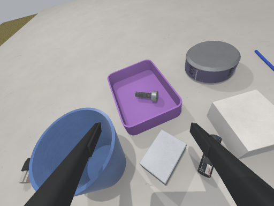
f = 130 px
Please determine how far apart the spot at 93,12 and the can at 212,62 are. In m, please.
My estimate is 0.62 m.
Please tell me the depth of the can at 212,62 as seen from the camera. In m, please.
That's 0.21 m.
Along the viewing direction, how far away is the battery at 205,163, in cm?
About 15 cm.
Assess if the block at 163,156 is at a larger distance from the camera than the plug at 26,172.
No.
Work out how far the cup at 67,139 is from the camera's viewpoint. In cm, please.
Estimated at 16 cm.
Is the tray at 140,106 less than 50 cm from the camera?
Yes.
